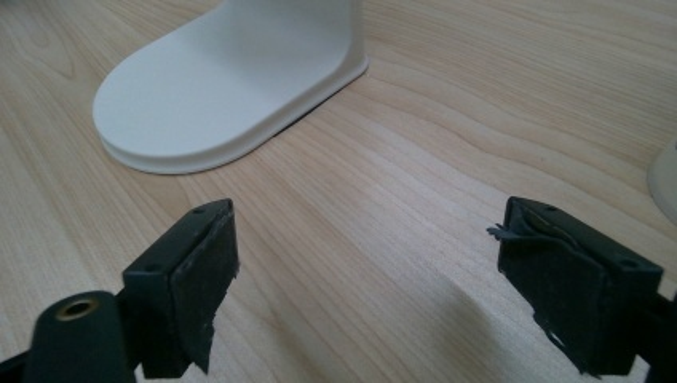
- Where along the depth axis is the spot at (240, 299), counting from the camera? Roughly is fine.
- Approximately 12 centimetres.
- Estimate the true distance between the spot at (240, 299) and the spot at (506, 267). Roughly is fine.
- Approximately 8 centimetres.
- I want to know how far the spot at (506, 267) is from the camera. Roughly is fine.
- Approximately 9 centimetres.
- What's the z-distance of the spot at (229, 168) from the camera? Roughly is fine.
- Approximately 15 centimetres.
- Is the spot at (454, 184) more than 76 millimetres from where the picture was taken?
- Yes.
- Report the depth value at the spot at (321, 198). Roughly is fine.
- Approximately 14 centimetres.
